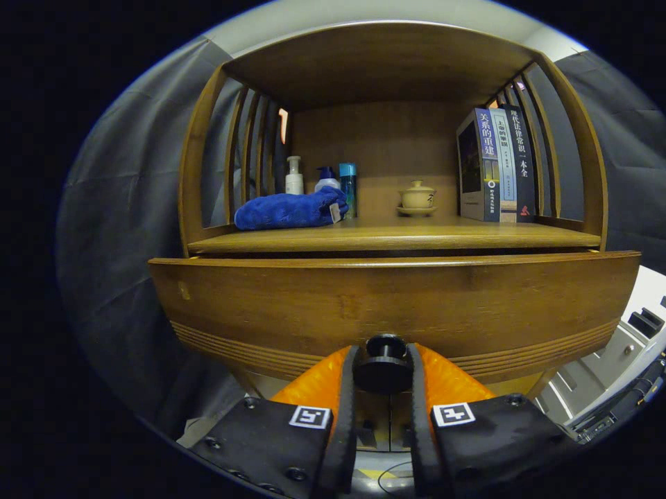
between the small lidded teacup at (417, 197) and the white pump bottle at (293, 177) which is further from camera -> The white pump bottle sits farther back.
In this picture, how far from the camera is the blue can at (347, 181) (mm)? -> I'd say 610 millimeters.
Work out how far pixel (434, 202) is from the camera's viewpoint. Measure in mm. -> About 583 millimeters.
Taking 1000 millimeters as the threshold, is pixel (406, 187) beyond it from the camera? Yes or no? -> No.
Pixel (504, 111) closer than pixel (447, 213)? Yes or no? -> Yes.
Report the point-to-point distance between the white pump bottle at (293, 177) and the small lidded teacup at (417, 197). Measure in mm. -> Looks like 366 millimeters.
